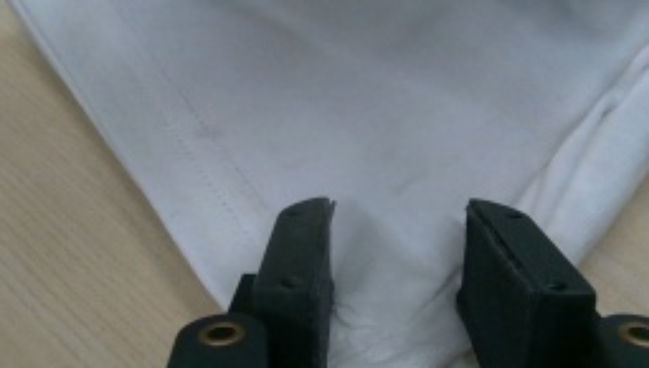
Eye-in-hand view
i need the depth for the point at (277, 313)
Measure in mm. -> 71 mm
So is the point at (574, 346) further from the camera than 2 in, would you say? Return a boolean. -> True
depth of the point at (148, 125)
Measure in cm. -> 15.2 cm
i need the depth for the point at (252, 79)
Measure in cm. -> 15.2 cm
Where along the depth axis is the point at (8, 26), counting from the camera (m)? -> 0.186 m
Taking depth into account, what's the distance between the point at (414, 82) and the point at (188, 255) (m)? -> 0.071 m
